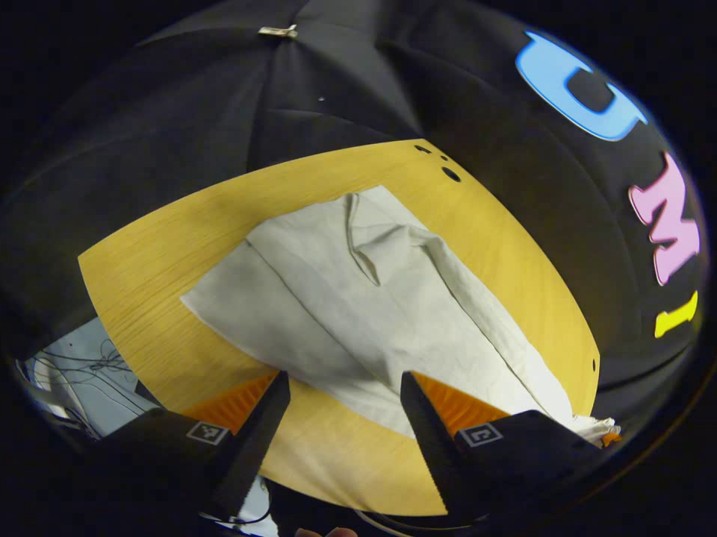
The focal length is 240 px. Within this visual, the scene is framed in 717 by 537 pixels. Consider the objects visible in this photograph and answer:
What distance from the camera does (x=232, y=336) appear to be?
0.450 feet

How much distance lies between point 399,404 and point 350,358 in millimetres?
59

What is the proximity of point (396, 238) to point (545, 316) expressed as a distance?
0.360 meters

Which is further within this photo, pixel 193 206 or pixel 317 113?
pixel 317 113

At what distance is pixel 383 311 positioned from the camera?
0.635 feet

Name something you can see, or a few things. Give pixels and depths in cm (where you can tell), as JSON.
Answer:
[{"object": "small metal clip", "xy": [278, 31]}, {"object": "worktop", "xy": [146, 299], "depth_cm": 11.9}, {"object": "trousers", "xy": [355, 299], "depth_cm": 18.7}]

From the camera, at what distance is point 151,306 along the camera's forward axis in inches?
4.71

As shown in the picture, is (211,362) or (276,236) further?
(276,236)

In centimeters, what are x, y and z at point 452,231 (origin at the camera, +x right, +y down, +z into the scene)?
(14.1, -6.2, 33.3)

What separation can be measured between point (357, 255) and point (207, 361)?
156 millimetres

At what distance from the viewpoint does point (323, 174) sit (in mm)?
280

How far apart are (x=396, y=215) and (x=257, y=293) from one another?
195mm

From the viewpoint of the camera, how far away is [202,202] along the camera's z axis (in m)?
0.185

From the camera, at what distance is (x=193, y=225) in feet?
0.555

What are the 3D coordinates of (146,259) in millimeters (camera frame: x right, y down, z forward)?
(-167, -9, 133)

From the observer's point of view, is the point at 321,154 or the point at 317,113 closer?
the point at 321,154

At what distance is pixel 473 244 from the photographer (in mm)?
342

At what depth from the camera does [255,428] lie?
0.068 m
